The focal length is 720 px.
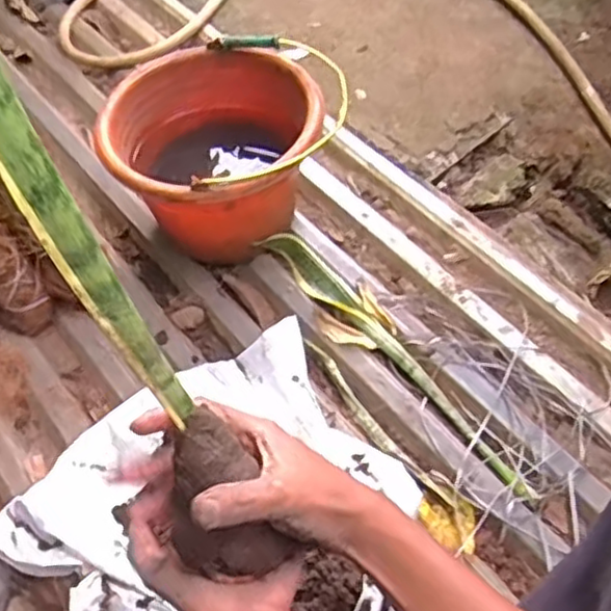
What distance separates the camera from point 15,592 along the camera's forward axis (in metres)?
0.768

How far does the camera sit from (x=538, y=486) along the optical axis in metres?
0.801

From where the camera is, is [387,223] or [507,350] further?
[387,223]

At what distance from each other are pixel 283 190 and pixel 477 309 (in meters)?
0.294

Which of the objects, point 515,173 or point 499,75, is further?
point 499,75

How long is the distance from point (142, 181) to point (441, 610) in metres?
0.606

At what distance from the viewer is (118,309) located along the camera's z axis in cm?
36.9

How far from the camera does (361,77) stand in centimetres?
121.1

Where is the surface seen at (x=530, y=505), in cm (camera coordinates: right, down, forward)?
(24.5, 21.8, 78.9)

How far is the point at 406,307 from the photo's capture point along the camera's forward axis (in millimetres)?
943

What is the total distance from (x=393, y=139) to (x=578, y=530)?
2.048ft

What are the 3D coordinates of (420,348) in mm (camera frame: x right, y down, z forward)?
(144, 54, 912)

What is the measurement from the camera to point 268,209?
0.932 metres

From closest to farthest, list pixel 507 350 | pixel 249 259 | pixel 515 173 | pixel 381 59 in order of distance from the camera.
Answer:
pixel 507 350, pixel 249 259, pixel 515 173, pixel 381 59

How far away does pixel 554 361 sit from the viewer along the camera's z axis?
2.928ft

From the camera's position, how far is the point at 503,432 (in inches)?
33.15

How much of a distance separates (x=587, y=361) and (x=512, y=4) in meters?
0.750

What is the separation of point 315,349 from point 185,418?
0.515 meters

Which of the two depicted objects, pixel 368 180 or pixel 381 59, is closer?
pixel 368 180

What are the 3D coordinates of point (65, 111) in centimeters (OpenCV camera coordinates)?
(-40.3, -32.6, 121.8)

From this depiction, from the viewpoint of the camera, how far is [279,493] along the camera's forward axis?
41.6cm

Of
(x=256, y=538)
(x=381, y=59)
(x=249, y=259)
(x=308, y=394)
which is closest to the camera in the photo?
(x=256, y=538)

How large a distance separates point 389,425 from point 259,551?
0.424 meters
